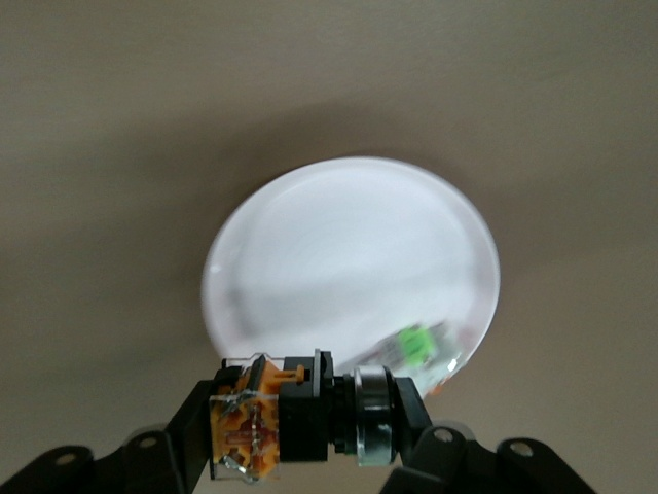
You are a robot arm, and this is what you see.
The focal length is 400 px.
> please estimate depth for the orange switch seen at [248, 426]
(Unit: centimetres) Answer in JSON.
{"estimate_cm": 13.3}
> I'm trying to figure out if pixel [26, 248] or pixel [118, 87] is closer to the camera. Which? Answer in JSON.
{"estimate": "pixel [118, 87]"}
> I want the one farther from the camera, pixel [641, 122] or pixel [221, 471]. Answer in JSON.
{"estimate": "pixel [641, 122]"}
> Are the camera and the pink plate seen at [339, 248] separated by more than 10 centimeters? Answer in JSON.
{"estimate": true}
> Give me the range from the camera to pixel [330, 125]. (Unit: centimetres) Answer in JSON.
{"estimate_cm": 22.6}
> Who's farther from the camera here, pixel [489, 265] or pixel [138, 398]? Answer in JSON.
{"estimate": "pixel [138, 398]"}
